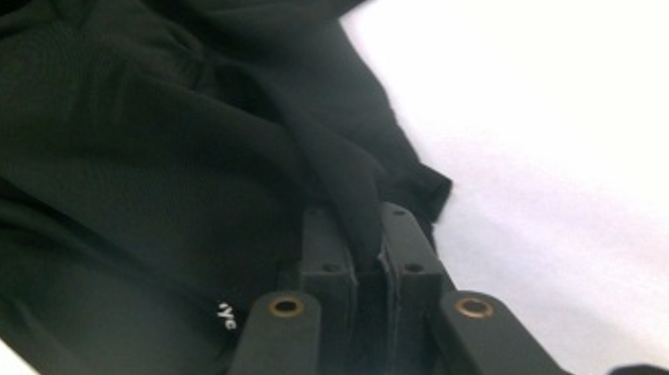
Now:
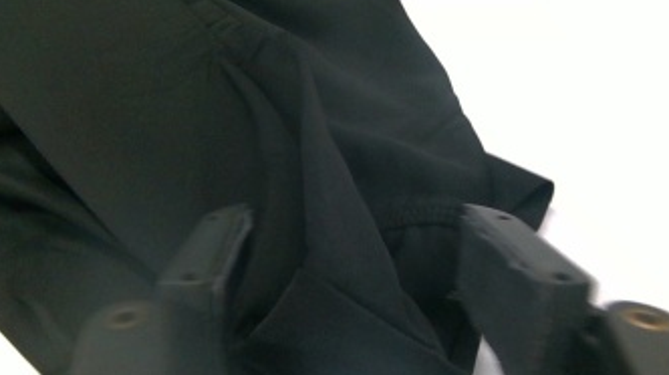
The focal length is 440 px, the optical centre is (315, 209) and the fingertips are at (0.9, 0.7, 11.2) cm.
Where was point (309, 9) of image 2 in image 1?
[253, 34]
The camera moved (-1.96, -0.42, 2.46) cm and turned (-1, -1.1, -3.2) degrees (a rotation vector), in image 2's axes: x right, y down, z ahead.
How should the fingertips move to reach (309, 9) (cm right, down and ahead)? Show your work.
Same point in image 1: (253, 34)
Lens distortion: small
With the camera's turn undone = (253, 34) rotated by (1, 1.1, 3.2) degrees = (271, 22)
Parallax in x = 271 - 309 = -38 px
Pixels from centre = 271 - 315 = -44 px
Depth = (focal length * move right - pixels from centre * move ahead) / parallax = (440 * (-1.96) - (-44) * 2.46) / (-38) = (-862.4 - (-108.24)) / (-38) = -754.16 / (-38) = 19.8 cm
Right of the camera = (x - centre x) * depth / focal length = (309 - 315) * 19.8 / 440 = -0.3 cm
Down from the camera = (y - centre y) * depth / focal length = (9 - 209) * 19.8 / 440 = -9.0 cm
Offset = (right, down, depth) - fingertips = (-0.3, -9.0, 19.8) - (0.9, 0.7, 11.2) = (-1.2, -9.7, 8.6) cm
Would closing now pinch that exact spot? no
